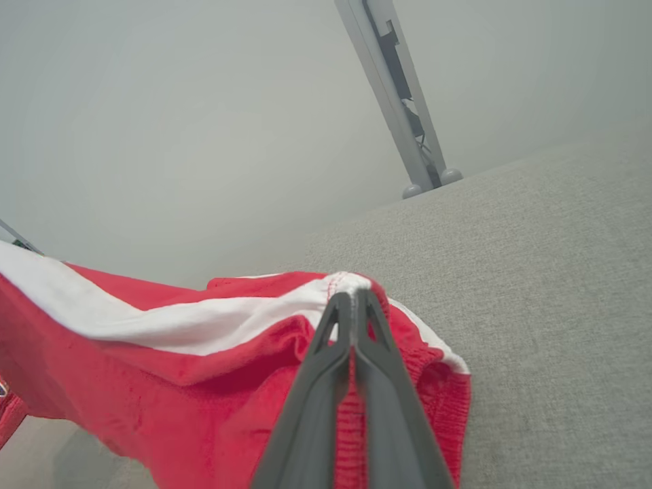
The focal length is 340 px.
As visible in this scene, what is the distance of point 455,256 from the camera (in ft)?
0.824

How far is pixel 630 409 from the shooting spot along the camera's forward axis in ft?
0.411

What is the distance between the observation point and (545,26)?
47.5 centimetres

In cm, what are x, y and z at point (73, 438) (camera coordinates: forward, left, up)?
(32.4, 25.2, -19.3)

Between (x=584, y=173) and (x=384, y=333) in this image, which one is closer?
(x=384, y=333)

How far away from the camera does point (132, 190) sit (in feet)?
2.527

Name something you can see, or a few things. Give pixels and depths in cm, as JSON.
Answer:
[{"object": "garment", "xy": [185, 380], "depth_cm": 15.7}]

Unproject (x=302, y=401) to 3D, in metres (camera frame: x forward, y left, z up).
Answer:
(0.065, 0.005, -0.031)

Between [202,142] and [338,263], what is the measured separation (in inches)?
19.10

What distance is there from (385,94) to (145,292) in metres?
0.514

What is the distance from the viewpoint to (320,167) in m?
0.672

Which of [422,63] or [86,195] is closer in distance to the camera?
[422,63]

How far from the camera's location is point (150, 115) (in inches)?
26.09

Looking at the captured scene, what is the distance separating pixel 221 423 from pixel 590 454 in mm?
166

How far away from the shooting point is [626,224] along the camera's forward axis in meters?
0.198

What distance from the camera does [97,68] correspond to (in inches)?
24.60

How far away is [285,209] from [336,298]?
659 millimetres

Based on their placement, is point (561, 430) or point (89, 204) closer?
point (561, 430)
